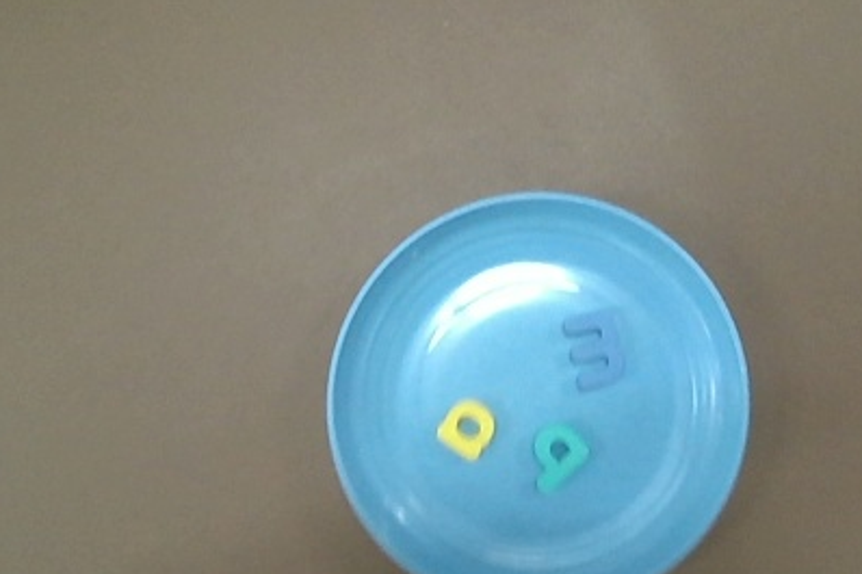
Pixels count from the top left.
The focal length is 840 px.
What is the depth value of the blue plate?
a: 73.1 cm b: 41.0 cm
=> b
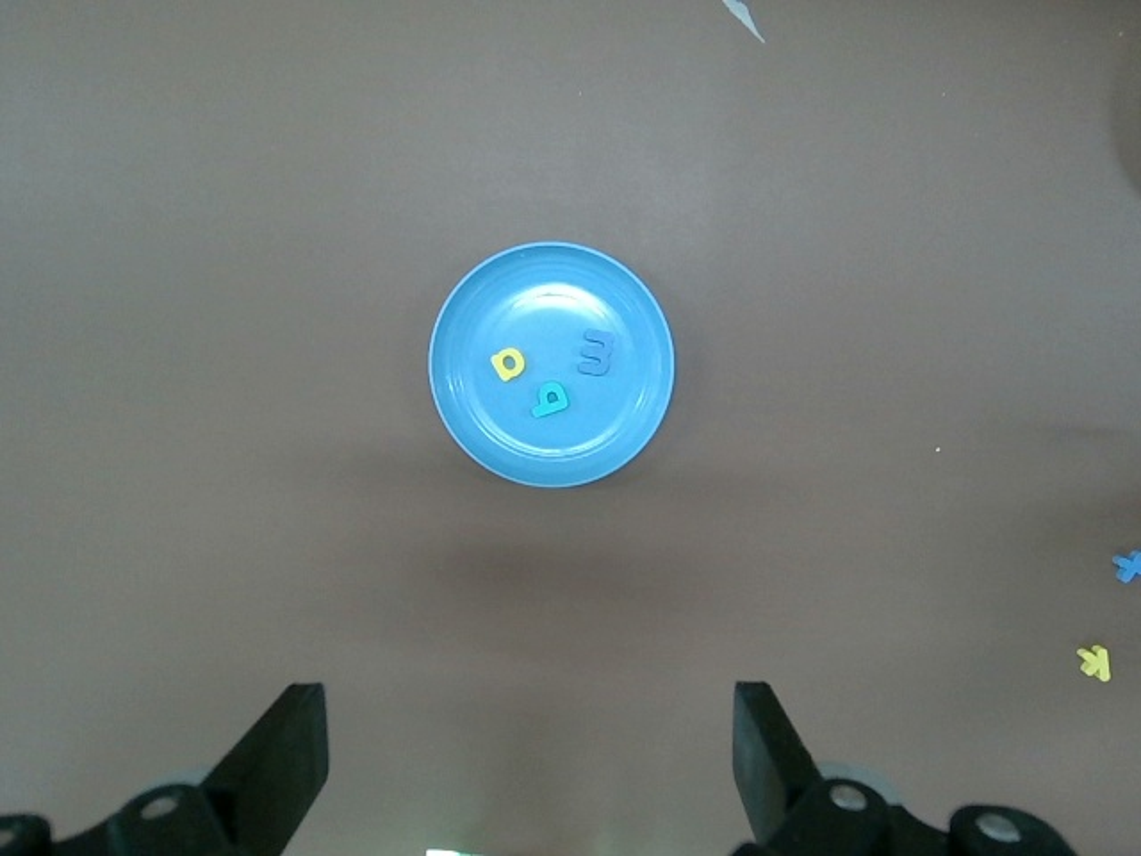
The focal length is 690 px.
What is the depth value of the blue plate?
a: 211.8 cm b: 29.7 cm c: 57.2 cm d: 110.0 cm
=> c
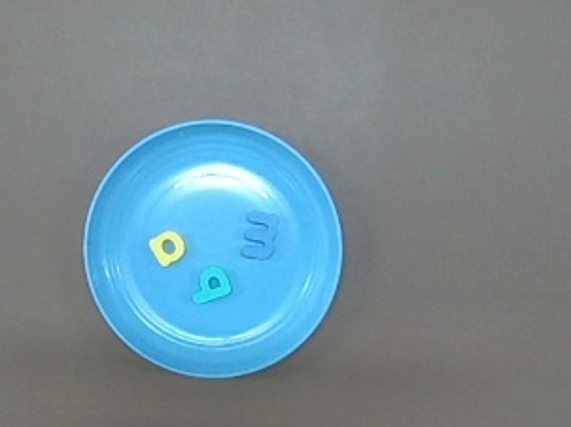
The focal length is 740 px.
What is the depth value of the blue plate?
a: 57.7 cm b: 110.0 cm
=> a
